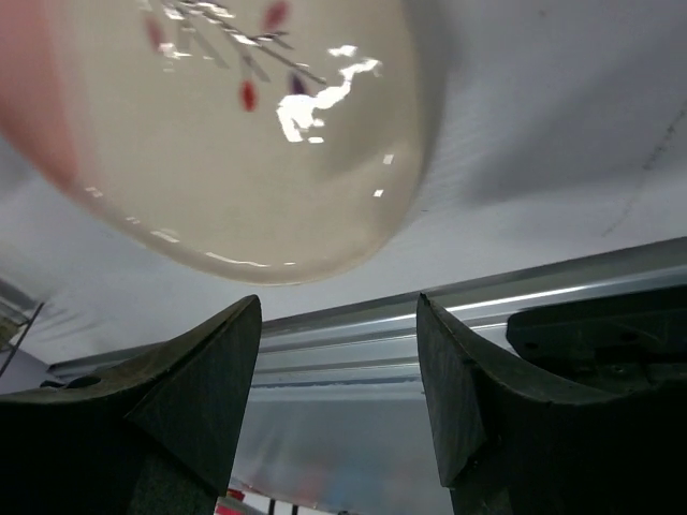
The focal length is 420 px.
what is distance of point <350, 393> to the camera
13.0 inches
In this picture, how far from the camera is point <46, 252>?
13.3 inches
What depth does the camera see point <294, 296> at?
10.2 inches
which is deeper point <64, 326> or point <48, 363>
point <48, 363>
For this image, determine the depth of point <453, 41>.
4.8 inches
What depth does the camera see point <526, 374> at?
3.2 inches
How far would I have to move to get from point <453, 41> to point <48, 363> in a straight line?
31.0 inches
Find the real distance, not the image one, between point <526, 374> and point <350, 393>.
10.5 inches
